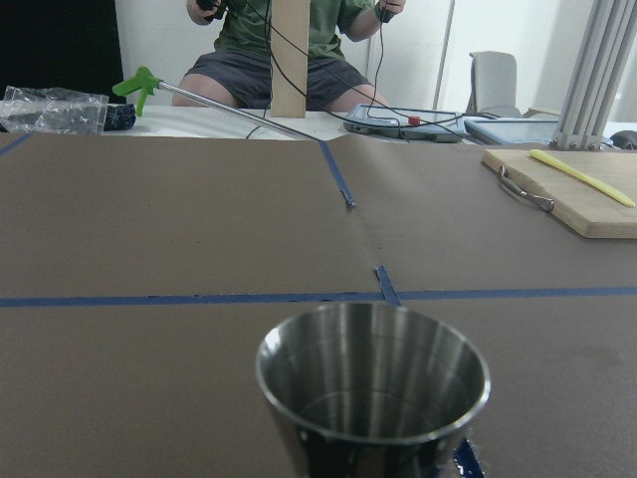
<question>Could you estimate how far point 141,322 is from the camera?</question>
<answer>Maybe 29.1cm.</answer>
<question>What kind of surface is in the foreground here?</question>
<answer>A flat brown surface marked with blue tape</answer>
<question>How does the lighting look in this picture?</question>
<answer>The background is bright and pale, while the nearer surface looks darker and more muted.</answer>
<question>Which object lies further away from the lens, point 46,346 or point 569,259?</question>
<answer>That would be point 569,259.</answer>
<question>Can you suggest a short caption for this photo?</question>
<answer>Metal cup in front of a seated person</answer>
<question>Range to point 464,141?</question>
<answer>About 112.9cm.</answer>
<question>quick q: the small round steel cup seen at 374,398 under 46cm from the cam? (yes/no)</question>
<answer>yes</answer>
